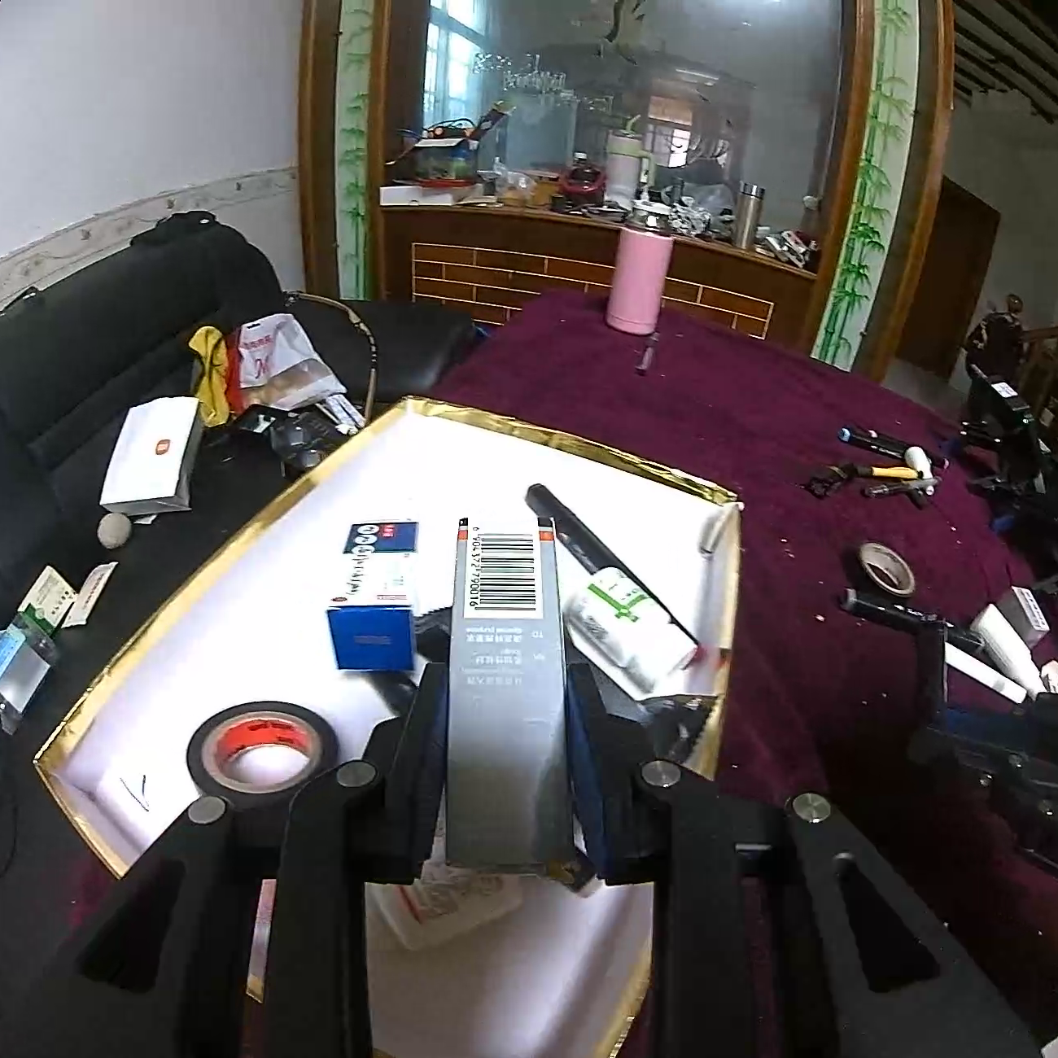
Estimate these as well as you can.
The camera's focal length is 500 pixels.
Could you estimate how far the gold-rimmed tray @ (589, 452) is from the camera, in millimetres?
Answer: approx. 307mm
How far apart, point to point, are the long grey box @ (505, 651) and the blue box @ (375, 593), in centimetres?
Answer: approx. 9.0cm
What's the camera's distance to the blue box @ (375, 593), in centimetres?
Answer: approx. 18.9cm
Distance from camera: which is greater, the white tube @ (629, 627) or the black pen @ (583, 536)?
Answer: the black pen
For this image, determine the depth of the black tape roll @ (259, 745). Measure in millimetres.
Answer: approx. 180mm
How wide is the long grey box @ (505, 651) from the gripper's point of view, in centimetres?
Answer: approx. 2.6cm
